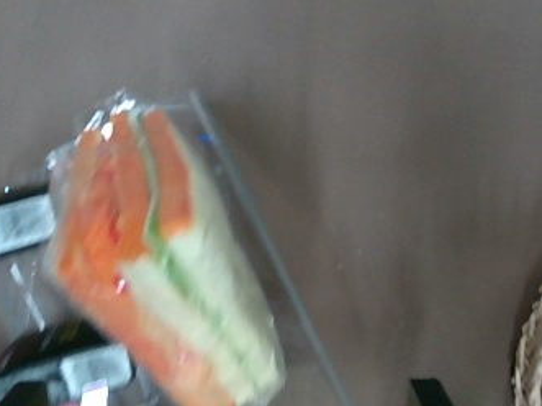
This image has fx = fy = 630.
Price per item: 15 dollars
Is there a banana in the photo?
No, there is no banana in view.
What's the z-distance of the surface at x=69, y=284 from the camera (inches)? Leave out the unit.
8.0
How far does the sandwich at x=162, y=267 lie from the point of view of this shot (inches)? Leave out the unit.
7.9
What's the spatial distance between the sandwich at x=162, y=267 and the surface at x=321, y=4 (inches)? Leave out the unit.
11.5
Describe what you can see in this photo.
A wrapped sandwich with orange and white bread and a green layer in the middle sits over a plain brownish-grey surface. Dark objects with pale, shiny parts show at the left edge, and a clear, straight-edged piece runs beside the sandwich. Part of a woven basket is visible at the right edge.
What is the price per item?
The price per item is 15 dollars.
